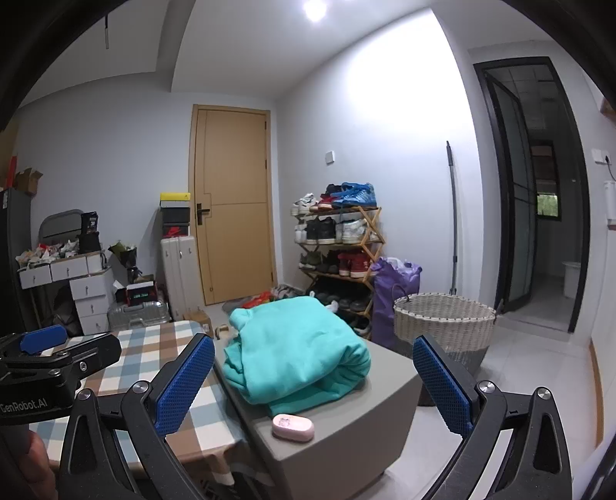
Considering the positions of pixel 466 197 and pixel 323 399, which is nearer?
pixel 323 399

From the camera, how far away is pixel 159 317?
1.370 meters

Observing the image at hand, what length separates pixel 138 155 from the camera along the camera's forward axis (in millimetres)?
1602

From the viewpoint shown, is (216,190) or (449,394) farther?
(216,190)

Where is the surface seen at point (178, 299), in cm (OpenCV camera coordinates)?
(-105.0, 24.8, 161.1)

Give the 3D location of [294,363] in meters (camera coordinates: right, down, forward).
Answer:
(-0.034, 0.166, 0.388)

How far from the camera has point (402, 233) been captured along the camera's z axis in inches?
56.26

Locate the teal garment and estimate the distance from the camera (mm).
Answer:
[296, 345], 427 mm

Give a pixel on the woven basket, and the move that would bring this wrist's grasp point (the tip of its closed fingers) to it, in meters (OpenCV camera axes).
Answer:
(443, 323), offset (0.498, 0.181, 0.682)

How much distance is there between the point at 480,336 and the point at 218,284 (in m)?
2.288

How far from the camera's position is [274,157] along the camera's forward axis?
2.514 m

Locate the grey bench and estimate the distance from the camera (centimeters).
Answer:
[369, 415], 36.6 centimeters

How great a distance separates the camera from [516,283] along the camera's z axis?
1.444 metres

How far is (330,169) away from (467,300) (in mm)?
1447

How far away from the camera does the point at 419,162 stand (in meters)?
1.236

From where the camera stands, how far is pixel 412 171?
4.226ft

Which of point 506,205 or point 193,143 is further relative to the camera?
point 193,143

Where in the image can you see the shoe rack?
(339, 245)

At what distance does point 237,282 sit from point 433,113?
2.338m

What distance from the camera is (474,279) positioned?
43.22 inches

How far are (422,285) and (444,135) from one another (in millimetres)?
928

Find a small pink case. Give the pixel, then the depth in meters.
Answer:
(293, 426), 0.308 meters
